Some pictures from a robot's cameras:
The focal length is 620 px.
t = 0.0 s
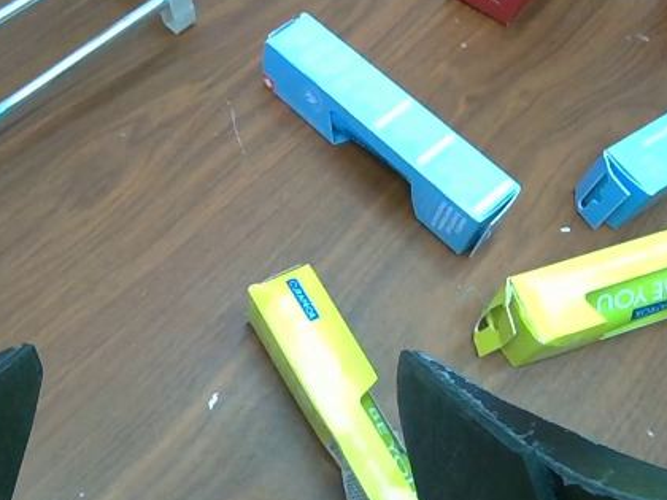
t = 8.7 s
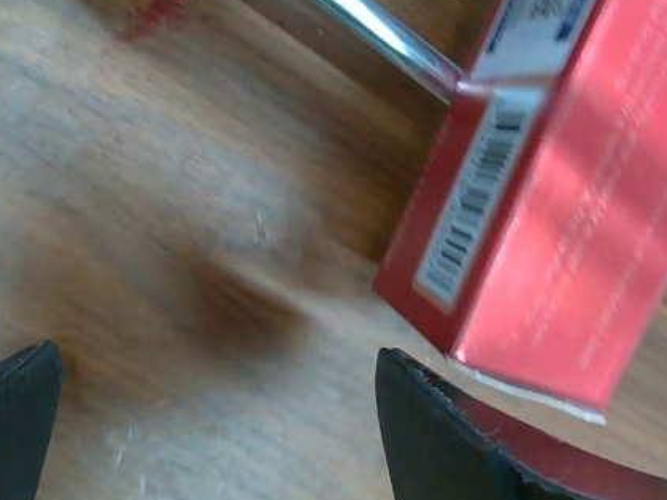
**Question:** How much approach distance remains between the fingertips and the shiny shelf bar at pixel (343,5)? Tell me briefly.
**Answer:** Still 5.7 centimetres.

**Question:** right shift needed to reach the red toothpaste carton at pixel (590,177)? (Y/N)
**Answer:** Y

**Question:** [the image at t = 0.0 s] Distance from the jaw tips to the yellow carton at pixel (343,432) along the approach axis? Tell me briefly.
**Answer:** 3.4 centimetres.

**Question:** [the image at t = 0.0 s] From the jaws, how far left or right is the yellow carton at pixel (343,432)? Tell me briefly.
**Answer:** Around 4.6 centimetres right.

